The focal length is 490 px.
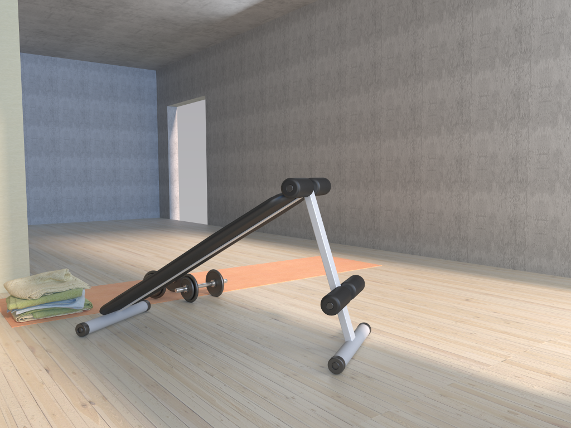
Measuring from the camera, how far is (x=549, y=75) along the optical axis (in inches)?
145

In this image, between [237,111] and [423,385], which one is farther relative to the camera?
[237,111]

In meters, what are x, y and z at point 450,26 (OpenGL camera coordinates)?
(1.44, 1.64, -4.32)

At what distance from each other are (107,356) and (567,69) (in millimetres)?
3566

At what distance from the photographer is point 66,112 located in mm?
8352

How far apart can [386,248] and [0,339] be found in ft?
11.8

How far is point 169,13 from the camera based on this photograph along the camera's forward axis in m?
6.05

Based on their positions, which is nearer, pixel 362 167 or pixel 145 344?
pixel 145 344

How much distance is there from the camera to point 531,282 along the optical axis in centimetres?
350

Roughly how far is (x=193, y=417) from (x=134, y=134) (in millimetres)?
8202

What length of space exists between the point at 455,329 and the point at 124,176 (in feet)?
25.3

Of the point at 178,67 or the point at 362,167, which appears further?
the point at 178,67

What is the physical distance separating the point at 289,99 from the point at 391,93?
163 cm

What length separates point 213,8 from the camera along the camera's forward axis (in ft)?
19.3

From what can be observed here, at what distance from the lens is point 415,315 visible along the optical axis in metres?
2.67

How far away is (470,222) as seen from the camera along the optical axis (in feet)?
14.0

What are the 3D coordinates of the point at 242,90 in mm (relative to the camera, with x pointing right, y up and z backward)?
(-610, 1751, -6977)

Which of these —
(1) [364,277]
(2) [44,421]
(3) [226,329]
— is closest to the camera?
(2) [44,421]

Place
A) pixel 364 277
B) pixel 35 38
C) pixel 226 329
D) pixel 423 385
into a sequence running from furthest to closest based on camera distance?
pixel 35 38 > pixel 364 277 > pixel 226 329 > pixel 423 385

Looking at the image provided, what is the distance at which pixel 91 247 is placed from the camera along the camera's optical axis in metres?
5.39

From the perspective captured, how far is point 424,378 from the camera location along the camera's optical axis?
6.05ft

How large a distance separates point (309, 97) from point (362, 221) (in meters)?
1.66

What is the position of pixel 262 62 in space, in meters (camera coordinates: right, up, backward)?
(-0.30, 2.01, -6.55)
